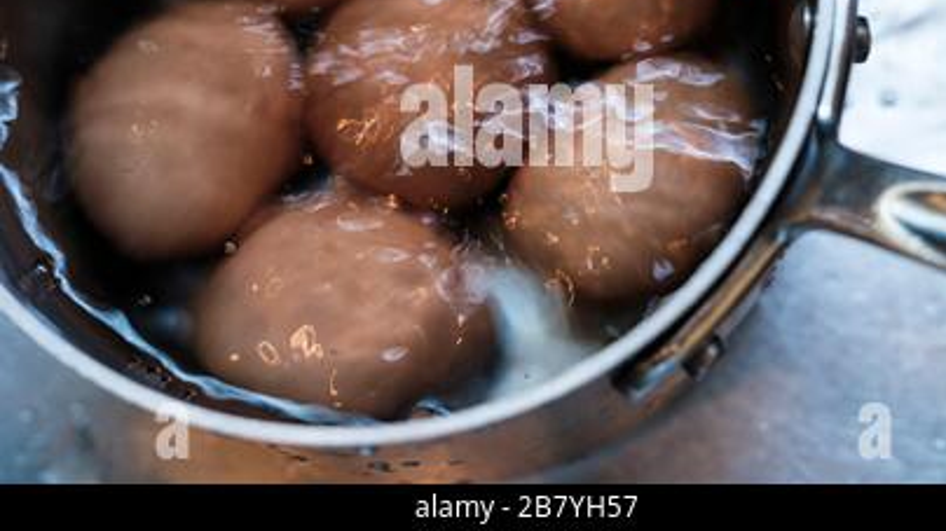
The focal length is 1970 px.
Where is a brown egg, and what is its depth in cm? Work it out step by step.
Location: (343, 307)
Endpoints: (197, 302), (488, 314)
Size in the image = sqrt((488 - 197)^2 + (314 - 302)^2) = 291 px
Real size: about 5.4 cm
Depth = focal length * real size / size in the image = 1970 * 5.4 / 291 = 36.6 cm
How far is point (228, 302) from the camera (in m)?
0.37
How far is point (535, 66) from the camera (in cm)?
38.4
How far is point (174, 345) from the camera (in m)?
0.38
